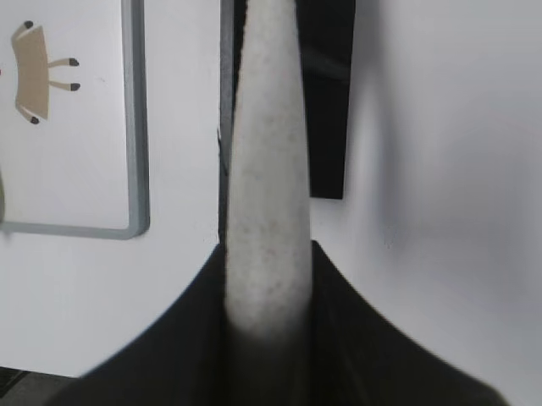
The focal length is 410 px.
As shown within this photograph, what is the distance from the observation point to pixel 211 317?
0.080 meters

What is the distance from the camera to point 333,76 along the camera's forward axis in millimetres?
246

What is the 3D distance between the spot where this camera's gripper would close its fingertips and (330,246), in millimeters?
166

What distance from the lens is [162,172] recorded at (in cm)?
29.0

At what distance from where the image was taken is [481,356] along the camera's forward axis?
28.1 centimetres

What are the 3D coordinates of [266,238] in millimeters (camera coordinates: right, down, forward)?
(-1, 10, 83)

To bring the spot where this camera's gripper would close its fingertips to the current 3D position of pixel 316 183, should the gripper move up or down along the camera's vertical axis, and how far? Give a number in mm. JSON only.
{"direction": "up", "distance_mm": 28}

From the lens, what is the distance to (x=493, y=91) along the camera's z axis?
0.812ft

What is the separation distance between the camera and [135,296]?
12.27 inches

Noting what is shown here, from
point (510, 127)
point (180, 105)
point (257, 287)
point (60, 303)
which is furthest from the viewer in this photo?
point (60, 303)

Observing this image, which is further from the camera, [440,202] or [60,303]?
[60,303]

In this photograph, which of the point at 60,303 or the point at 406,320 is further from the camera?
the point at 60,303

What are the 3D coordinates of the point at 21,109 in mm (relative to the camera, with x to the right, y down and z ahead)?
(-174, -54, 290)

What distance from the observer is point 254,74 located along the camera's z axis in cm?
8.9

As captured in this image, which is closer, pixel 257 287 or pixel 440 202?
pixel 257 287

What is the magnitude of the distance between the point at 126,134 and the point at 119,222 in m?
0.063

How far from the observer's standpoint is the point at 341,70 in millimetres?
248

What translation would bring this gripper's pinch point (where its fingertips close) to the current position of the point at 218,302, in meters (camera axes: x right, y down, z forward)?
(-0.010, -0.002, -0.035)

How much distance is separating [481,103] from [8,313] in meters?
0.374

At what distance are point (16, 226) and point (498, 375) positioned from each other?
356mm

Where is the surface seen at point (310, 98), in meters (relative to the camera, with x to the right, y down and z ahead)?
(0.023, -0.055, 0.257)

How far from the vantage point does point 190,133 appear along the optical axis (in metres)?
0.281

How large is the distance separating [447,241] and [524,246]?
46 millimetres

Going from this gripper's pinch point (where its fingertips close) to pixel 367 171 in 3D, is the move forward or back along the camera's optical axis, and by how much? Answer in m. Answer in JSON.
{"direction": "forward", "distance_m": 0.147}

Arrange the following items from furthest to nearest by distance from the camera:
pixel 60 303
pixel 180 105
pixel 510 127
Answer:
pixel 60 303, pixel 180 105, pixel 510 127

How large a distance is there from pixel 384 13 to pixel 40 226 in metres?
0.277

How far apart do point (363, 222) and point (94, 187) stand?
18.8 cm
